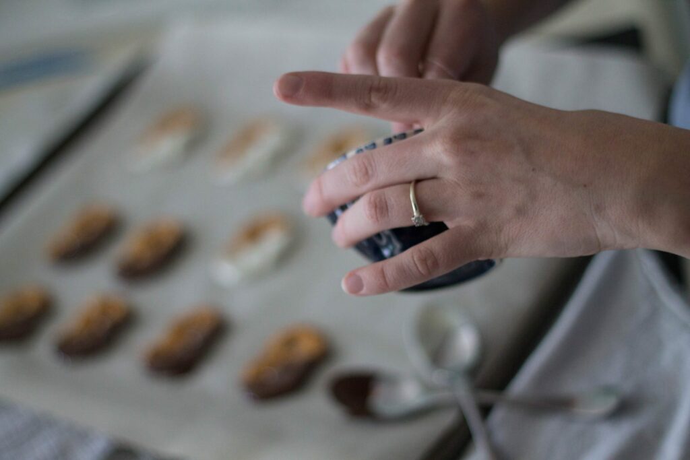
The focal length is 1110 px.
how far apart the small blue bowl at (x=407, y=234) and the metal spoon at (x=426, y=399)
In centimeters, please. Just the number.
16.0

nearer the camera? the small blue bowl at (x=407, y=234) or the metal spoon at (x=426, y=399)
small blue bowl

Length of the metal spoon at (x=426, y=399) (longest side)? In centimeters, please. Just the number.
16.1

